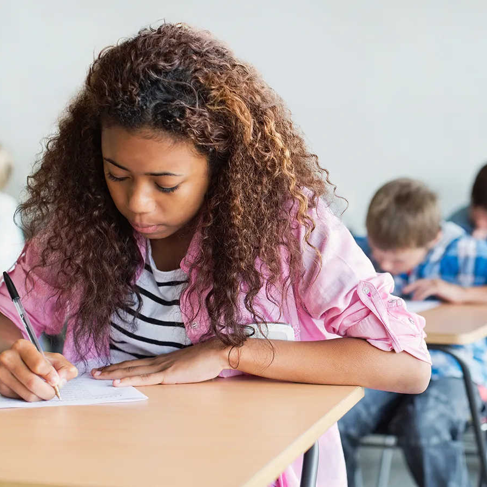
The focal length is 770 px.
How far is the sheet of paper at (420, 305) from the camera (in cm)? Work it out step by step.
Opposite edges: (405, 304), (440, 304)
Physical size ≈ 9.8 cm
Apparent size = 440 - 405 = 35 px
Depth = focal length · physical size / apparent size = 770 · 9.8 / 35 = 215.6 cm
